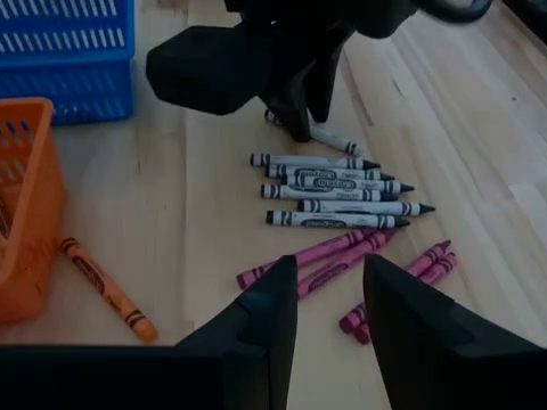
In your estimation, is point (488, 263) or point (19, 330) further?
point (488, 263)

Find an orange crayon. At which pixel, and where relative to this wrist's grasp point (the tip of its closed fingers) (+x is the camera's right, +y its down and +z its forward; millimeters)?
(101,289), offset (-105, 25, 88)

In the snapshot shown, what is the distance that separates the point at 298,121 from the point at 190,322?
0.15m

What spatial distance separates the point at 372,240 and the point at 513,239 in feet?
0.33

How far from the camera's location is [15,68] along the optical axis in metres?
0.23

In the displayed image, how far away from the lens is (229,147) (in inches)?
10.70

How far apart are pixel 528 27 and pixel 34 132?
506 mm

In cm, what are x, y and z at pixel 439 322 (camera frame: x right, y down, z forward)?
(2.9, 2.1, 6.4)

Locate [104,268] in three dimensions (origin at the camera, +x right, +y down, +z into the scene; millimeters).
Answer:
(-94, 35, 210)

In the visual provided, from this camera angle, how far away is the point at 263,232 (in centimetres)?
22.9

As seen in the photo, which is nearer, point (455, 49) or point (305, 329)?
point (305, 329)

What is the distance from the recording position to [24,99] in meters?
0.20

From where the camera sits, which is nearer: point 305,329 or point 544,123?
point 305,329

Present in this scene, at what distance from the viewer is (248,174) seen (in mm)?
257

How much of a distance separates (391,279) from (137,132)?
23.9cm

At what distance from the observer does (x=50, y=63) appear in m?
0.23

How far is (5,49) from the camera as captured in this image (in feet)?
1.01

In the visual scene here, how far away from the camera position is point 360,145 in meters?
0.28
